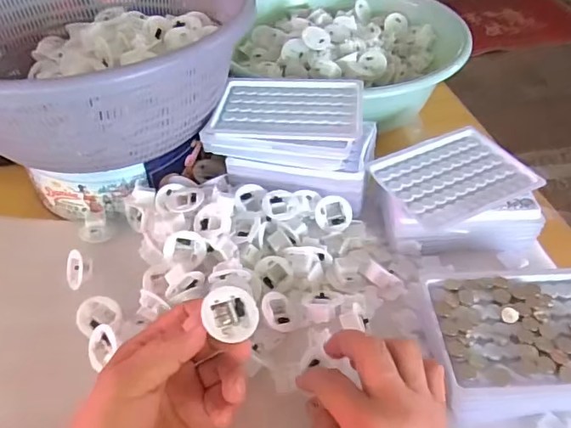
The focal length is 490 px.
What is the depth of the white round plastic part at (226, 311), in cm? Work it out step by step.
Endpoints: (200, 315), (259, 315)
Physical size ≈ 3.4 cm
Size in pixels = 259 − 200 = 59 px
Depth = focal length × physical size / size in pixels = 490 × 3.4 / 59 = 28.2 cm
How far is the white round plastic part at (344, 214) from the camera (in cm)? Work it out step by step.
Endpoints: (314, 214), (352, 214)
Physical size ≈ 3.5 cm
Size in pixels = 352 − 314 = 38 px
Depth = focal length × physical size / size in pixels = 490 × 3.5 / 38 = 45.1 cm
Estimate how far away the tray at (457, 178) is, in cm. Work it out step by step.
Endpoints: (370, 165), (545, 182)
Physical size ≈ 15.9 cm
Size in pixels = √((545 − 370)² + (182 − 165)²) = 176 px
Depth = focal length × physical size / size in pixels = 490 × 15.9 / 176 = 44.3 cm
